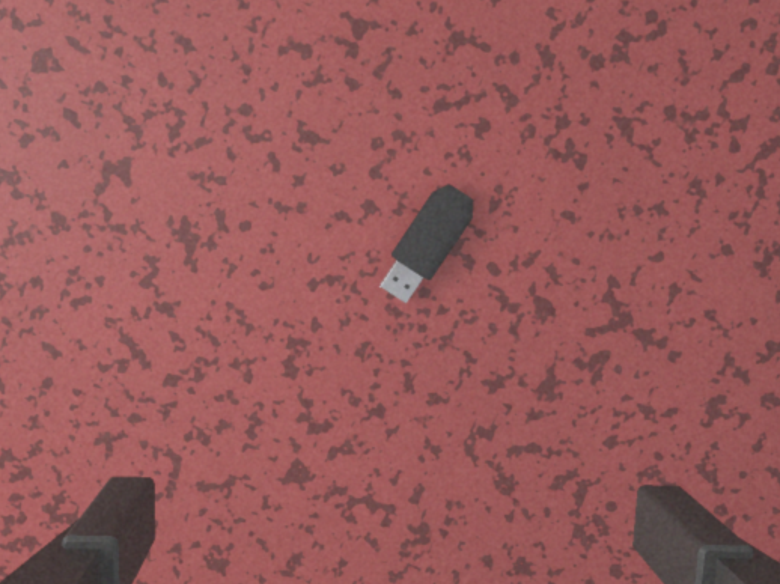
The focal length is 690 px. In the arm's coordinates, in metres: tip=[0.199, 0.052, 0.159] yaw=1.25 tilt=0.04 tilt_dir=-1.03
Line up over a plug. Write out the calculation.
Plug: at (428, 241)
Spot straight below the gripper: (367, 294)
Gap right in the picture ≈ 0.022 m
Gap up in the picture ≈ 0.022 m
Picture right, in the arm's axes = (cos(yaw), sin(yaw)) = (cos(1.25), sin(1.25)) = (0.315, 0.949)
Picture up, in the arm's axes = (-sin(yaw), cos(yaw)) = (-0.949, 0.315)
Move = gap right × picture right + gap up × picture up = 0.022 × (0.315, 0.949) + 0.022 × (-0.949, 0.315) = (-0.014, 0.028) m
Goal = tip + move = (0.199, 0.052) + (-0.014, 0.028) = (0.185, 0.080) m
Length of the move = √((-0.014)² + 0.028²) = 0.031 m
Lined up to begin with (within 0.02 m)? 0.031 ≥ 0.02, so no
